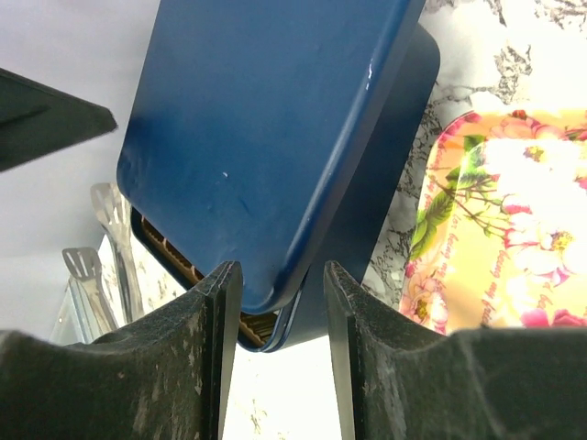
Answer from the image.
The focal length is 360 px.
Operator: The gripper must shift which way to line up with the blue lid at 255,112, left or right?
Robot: left
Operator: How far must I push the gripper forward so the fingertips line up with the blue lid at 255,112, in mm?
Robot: 74
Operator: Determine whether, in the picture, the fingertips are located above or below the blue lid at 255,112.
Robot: below
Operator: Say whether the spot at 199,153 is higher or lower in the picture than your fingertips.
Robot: higher
